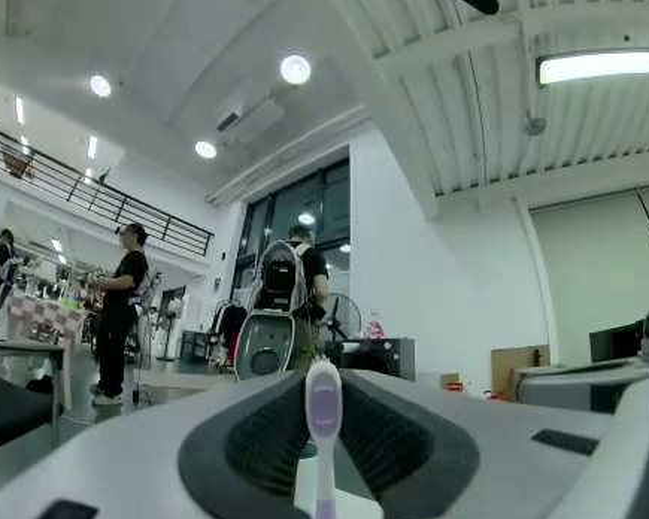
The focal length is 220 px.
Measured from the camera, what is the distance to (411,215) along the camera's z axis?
10.044 feet

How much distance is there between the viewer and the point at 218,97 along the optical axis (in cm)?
431.4

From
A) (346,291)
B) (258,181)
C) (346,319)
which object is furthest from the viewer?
(258,181)

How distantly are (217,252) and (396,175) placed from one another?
514.9 cm

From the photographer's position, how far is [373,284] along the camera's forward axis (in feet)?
10.052

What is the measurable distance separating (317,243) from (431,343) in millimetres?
2686

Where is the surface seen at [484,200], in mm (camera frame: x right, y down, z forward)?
(2036, -755, 2491)

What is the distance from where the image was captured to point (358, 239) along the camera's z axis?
11.307 ft

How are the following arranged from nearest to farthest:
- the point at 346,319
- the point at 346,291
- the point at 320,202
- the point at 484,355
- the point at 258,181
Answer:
the point at 484,355 → the point at 346,319 → the point at 346,291 → the point at 320,202 → the point at 258,181

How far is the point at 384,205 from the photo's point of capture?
3.380m

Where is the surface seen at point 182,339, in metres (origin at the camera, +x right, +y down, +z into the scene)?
(-3.655, 2.064, 5.077)

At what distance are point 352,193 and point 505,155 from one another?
2.385 metres

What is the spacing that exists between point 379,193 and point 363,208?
14.06 inches

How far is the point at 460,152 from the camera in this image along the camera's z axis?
2.100m

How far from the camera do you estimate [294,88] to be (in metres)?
4.070

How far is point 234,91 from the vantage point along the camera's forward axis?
3.910m

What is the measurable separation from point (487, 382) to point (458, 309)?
862 millimetres

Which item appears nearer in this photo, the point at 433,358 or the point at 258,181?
the point at 433,358

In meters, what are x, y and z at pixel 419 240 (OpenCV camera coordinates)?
(1.275, -0.251, 2.879)

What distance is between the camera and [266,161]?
5205 mm

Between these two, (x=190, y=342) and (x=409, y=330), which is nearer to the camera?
(x=409, y=330)

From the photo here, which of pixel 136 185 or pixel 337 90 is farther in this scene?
pixel 136 185

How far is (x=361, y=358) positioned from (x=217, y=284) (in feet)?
15.753
